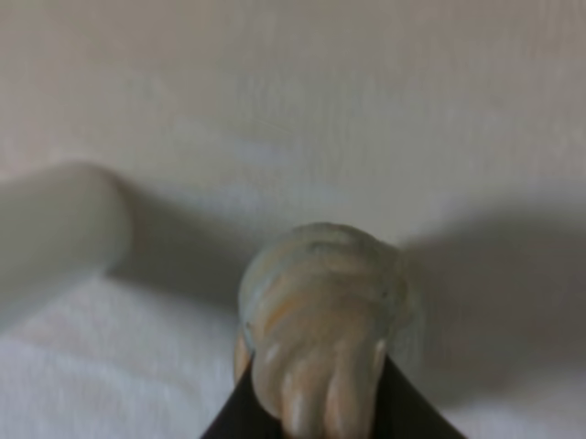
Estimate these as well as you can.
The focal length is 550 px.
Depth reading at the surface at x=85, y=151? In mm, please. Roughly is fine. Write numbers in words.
two hundred twenty-two millimetres

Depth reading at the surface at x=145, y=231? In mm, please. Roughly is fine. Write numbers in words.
two hundred twenty-five millimetres

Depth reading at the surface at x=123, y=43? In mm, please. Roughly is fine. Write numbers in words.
two hundred five millimetres

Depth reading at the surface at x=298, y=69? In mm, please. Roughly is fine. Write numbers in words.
one hundred eighty-eight millimetres

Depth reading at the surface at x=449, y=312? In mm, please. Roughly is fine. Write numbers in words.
one hundred ninety-five millimetres

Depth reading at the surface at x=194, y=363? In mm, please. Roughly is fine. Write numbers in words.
two hundred thirty-six millimetres

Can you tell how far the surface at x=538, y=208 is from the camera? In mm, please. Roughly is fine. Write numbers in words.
one hundred seventy-seven millimetres

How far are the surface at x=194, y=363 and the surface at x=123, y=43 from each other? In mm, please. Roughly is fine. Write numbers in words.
one hundred thirty-two millimetres

